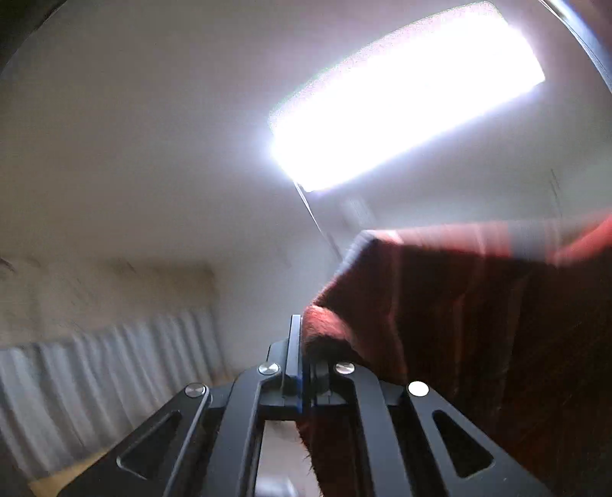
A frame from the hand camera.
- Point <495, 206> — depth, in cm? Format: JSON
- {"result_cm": 97.5}
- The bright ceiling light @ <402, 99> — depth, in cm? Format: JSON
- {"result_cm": 29.2}
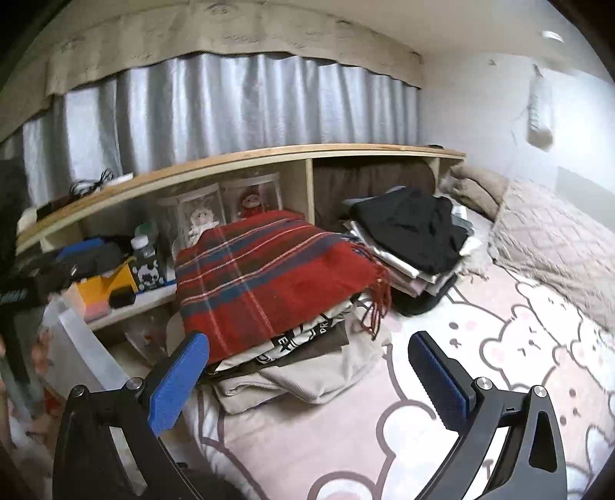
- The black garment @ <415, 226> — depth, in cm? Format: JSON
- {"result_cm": 52.1}
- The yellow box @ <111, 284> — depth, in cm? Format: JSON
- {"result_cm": 44.9}
